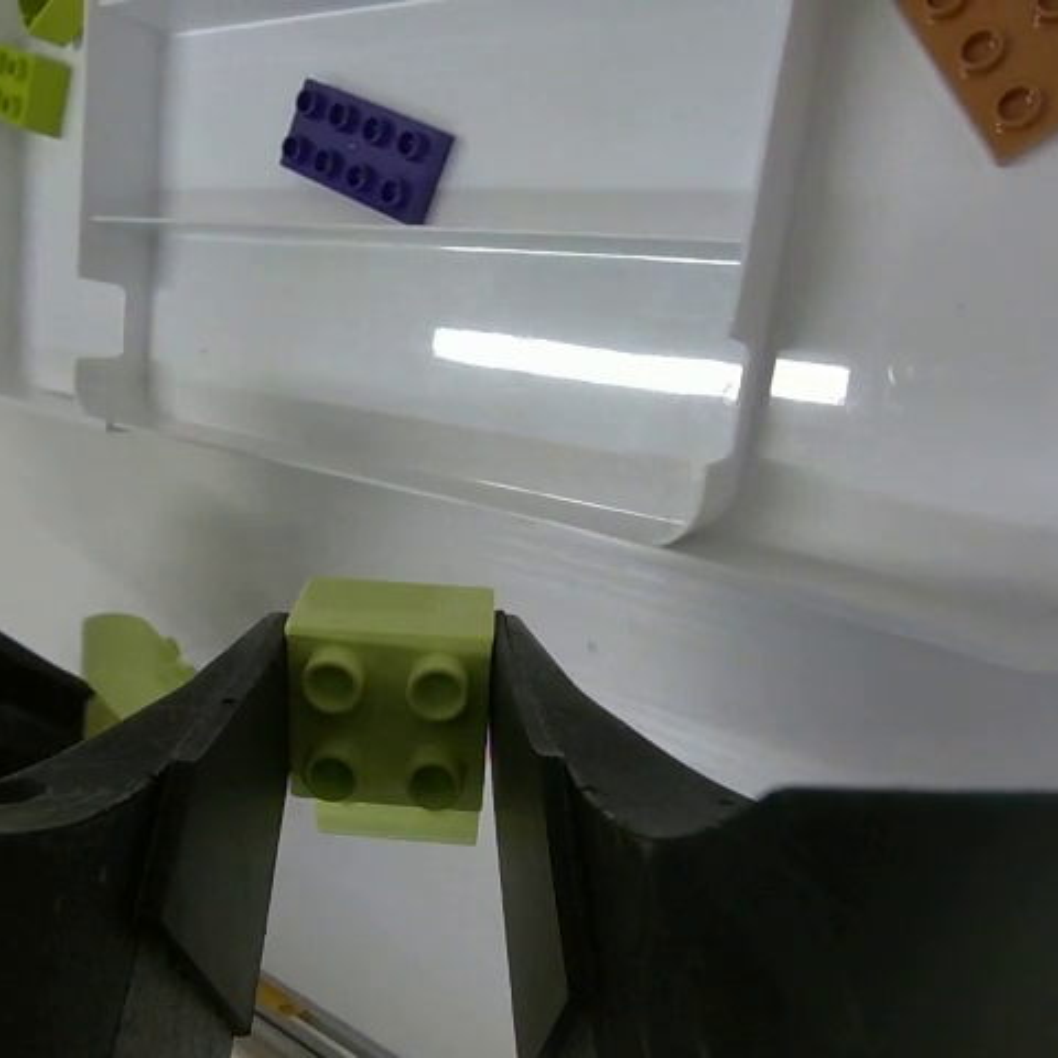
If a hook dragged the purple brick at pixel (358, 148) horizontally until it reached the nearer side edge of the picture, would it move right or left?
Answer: Left.
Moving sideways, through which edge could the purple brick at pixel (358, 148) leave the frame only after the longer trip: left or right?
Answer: Right.
